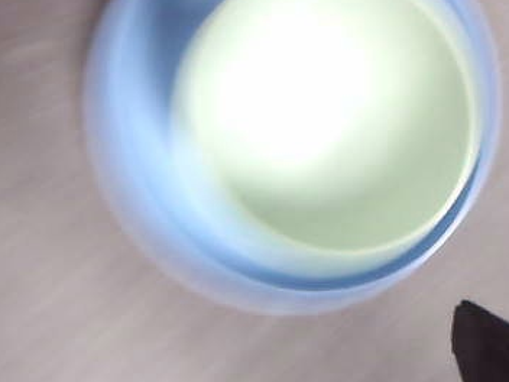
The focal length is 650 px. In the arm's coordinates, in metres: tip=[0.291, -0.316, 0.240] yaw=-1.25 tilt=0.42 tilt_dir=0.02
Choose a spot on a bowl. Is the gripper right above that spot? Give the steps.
Bowl: at (326, 107)
Spot straight below the gripper: (160, 241)
Error right in the picture ≈ 0.088 m
Error up in the picture ≈ 0.070 m
Picture right, in the arm's axes = (cos(yaw), sin(yaw)) = (cos(-1.25), sin(-1.25)) = (0.315, -0.949)
Picture up, in the arm's axes = (-sin(yaw), cos(yaw)) = (0.949, 0.315)
Move = error right × picture right + error up × picture up = 0.088 × (0.315, -0.949) + 0.070 × (0.949, 0.315) = (0.094, -0.061) m
Target = tip + move = (0.291, -0.316) + (0.094, -0.061) = (0.385, -0.377) m
Length of the move = √(0.094² + (-0.061)²) = 0.112 m
Lined up (within 0.02 m)? 0.112 ≥ 0.02, so no
